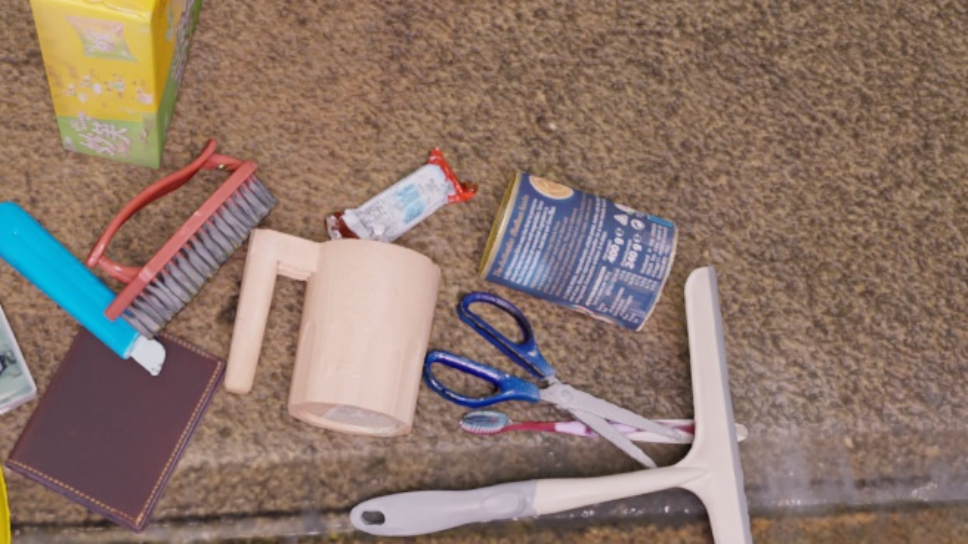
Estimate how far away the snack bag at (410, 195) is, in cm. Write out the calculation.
Endpoints: (332, 239), (449, 164)
True size ~ 9.2 cm
Size in the image = sqrt((449 - 332)**2 + (239 - 164)**2) = 139 px
Focal length ~ 1360 px
Depth = focal length * true size / size in the image = 1360 * 9.2 / 139 = 90.0 cm
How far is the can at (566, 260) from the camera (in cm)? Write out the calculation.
Endpoints: (494, 220), (666, 279)
True size ~ 11.7 cm
Size in the image = sqrt((666 - 494)**2 + (279 - 220)**2) = 182 px
Depth = focal length * true size / size in the image = 1360 * 11.7 / 182 = 87.4 cm
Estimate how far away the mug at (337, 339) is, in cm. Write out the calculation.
Endpoints: (236, 313), (429, 347)
True size ~ 12.1 cm
Size in the image = sqrt((429 - 236)**2 + (347 - 313)**2) = 196 px
Depth = focal length * true size / size in the image = 1360 * 12.1 / 196 = 84.0 cm
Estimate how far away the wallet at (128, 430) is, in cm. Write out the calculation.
Endpoints: (170, 336), (82, 506)
True size ~ 12.0 cm
Size in the image = sqrt((170 - 82)**2 + (506 - 336)**2) = 191 px
Depth = focal length * true size / size in the image = 1360 * 12.0 / 191 = 85.4 cm
